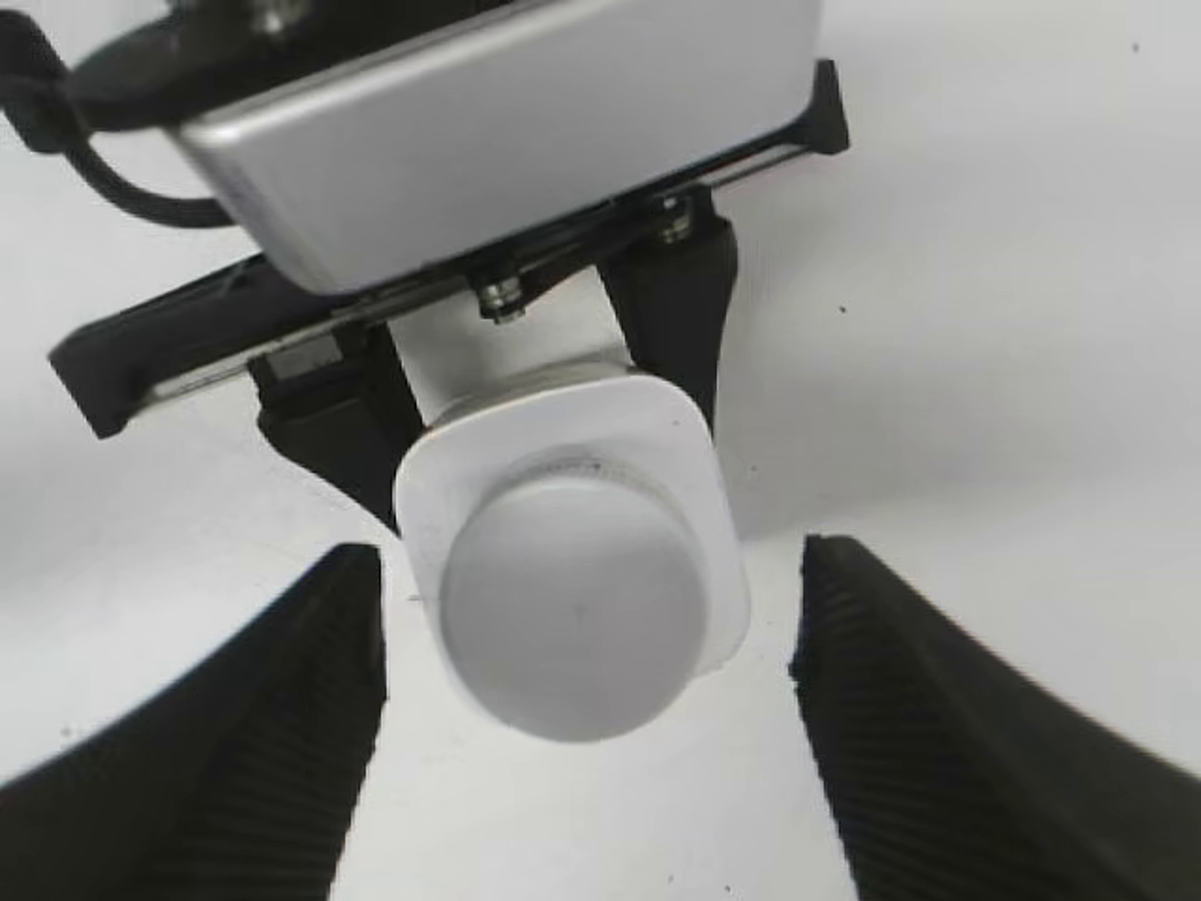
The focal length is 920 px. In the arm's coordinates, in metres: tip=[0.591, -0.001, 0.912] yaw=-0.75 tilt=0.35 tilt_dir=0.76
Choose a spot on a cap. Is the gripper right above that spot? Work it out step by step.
Cap: at (573, 620)
Going straight down, the gripper lands at: (593, 587)
Error right in the image ≈ -0.002 m
Error up in the image ≈ -0.005 m
Image right, in the arm's axes = (cos(yaw), sin(yaw)) = (cos(-0.75), sin(-0.75)) = (0.732, -0.682)
Image up, in the arm's axes = (-sin(yaw), cos(yaw)) = (0.682, 0.732)
Move = error right × image right + error up × image up = -0.002 × (0.732, -0.682) + (-0.005) × (0.682, 0.732) = (-0.005, -0.002) m
New position = tip + move = (0.591, -0.001) + (-0.005, -0.002) = (0.586, -0.003) m
Distance to move = √((-0.005)² + (-0.002)²) = 0.005 m
Lined up (within 0.02 m)? 0.005 < 0.02, so yes
